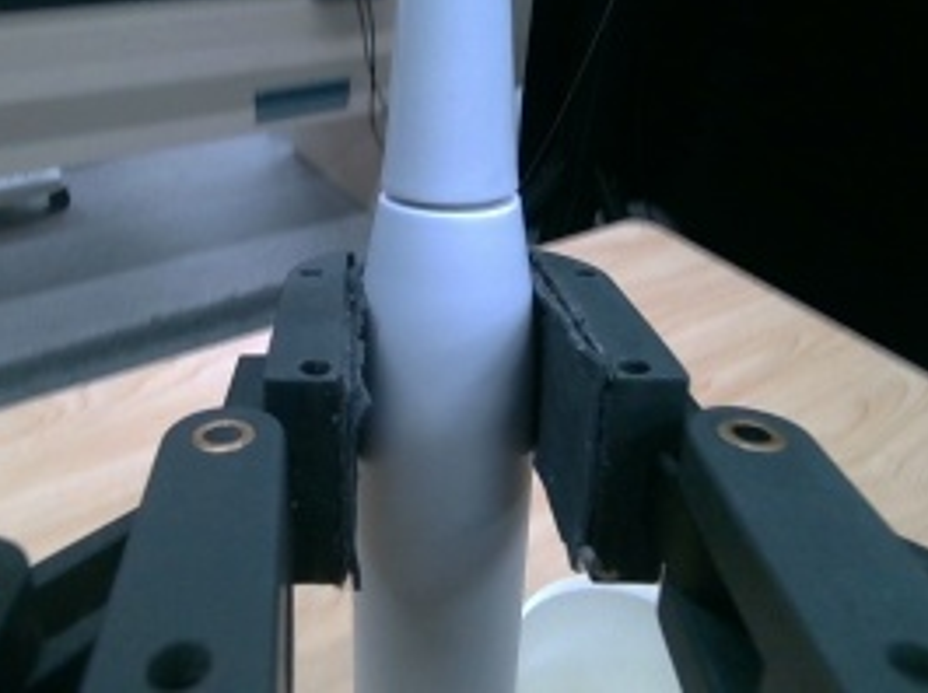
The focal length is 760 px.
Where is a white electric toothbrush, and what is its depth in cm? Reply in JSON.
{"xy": [446, 463], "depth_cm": 9.4}
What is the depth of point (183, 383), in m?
0.465
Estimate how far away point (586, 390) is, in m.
0.079
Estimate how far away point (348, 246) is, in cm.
186.1
